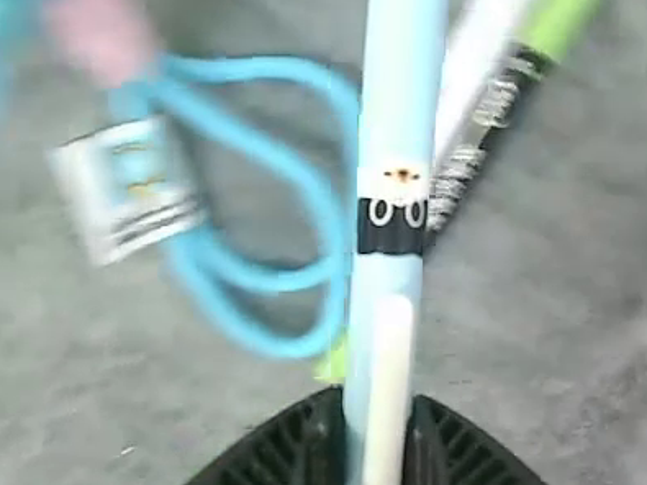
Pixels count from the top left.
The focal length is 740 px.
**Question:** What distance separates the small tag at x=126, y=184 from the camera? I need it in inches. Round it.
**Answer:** It's roughly 7 in from the lens.

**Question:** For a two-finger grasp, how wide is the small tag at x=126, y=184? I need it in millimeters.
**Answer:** Something like 33 mm.

